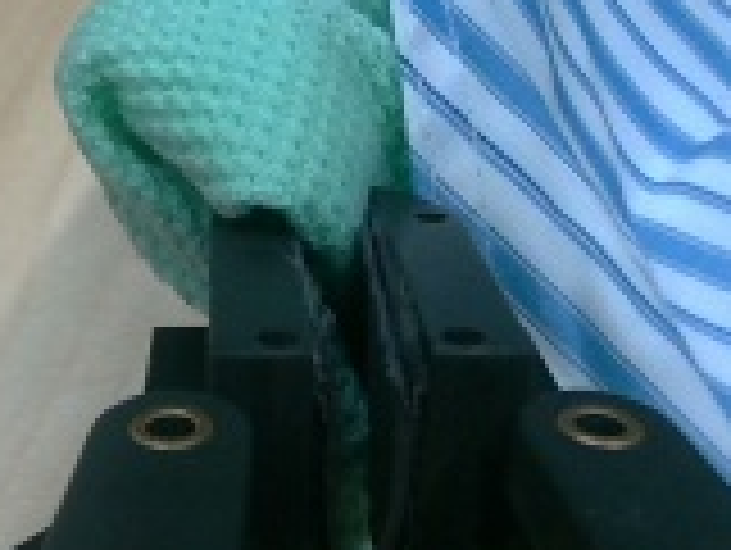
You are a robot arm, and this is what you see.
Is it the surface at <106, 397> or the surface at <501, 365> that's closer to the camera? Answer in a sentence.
In the depth comparison of the surface at <106, 397> and the surface at <501, 365>, the closer one is the surface at <501, 365>.
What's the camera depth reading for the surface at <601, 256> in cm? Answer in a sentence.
The picture puts the surface at <601, 256> at a depth of 10.9 cm.
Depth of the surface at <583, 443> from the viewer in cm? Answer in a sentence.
The surface at <583, 443> is at a depth of 7.2 cm.
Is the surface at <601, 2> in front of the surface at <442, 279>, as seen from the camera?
no
